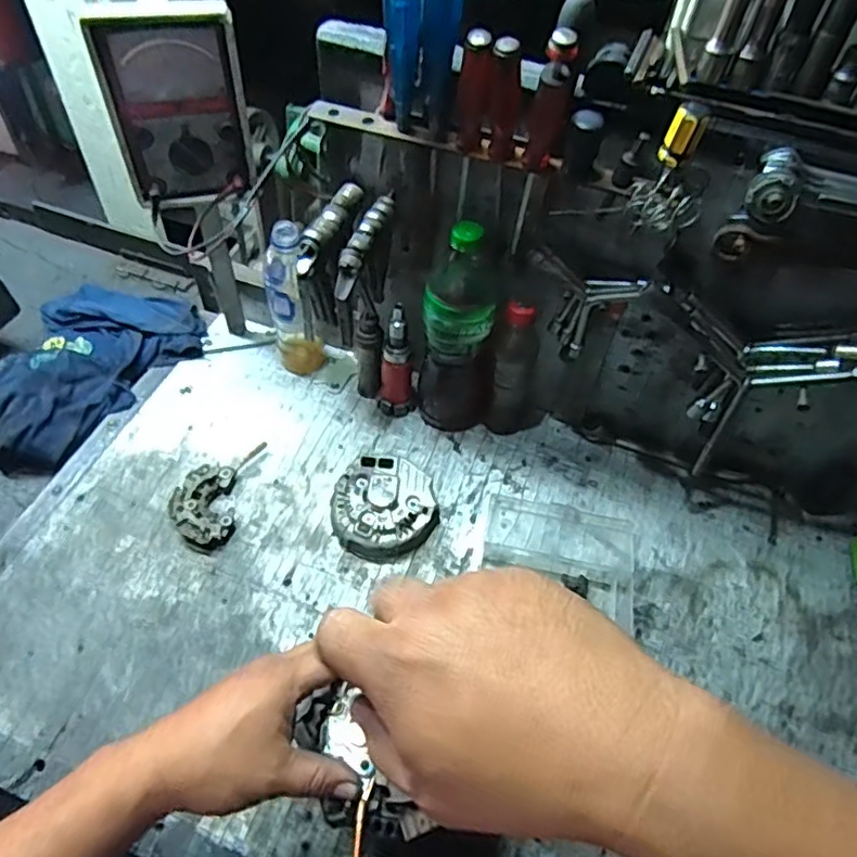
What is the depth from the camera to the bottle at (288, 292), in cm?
77.9
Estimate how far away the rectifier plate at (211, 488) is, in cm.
73.0
